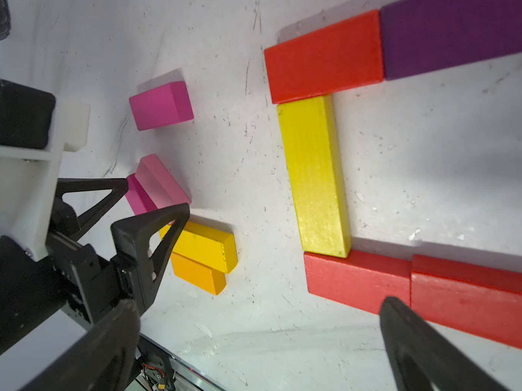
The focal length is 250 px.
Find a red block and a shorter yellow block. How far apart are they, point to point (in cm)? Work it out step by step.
Red block: pixel (324, 58), depth ≈ 12.5 cm
Shorter yellow block: pixel (209, 243), depth ≈ 22.2 cm
Offset in the image plane ≈ 13.4 cm
Depth offset = 22.2 − 12.5 = 9.7 cm
Total distance = √(offset in the image plane² + depth offset²) = √(13.4² + 9.7²) = 16.5 cm
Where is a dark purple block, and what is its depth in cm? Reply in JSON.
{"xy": [488, 12], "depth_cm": 9.0}
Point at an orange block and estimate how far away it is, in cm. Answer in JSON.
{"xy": [198, 274], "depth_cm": 24.6}
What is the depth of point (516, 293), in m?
0.111
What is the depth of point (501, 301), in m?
0.114
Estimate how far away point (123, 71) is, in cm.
24.2
